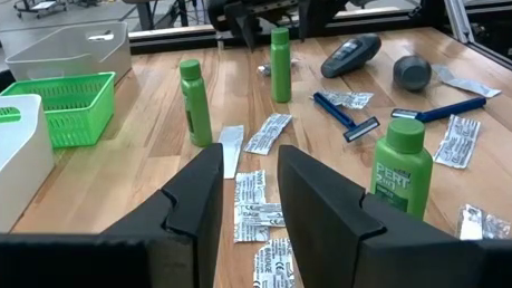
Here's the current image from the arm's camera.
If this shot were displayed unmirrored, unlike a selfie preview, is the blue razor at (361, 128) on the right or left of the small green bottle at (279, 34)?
Right

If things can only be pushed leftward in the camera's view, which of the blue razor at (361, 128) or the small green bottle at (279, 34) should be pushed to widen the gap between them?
The small green bottle

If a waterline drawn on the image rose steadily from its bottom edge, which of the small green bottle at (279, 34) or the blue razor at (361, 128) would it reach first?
The blue razor

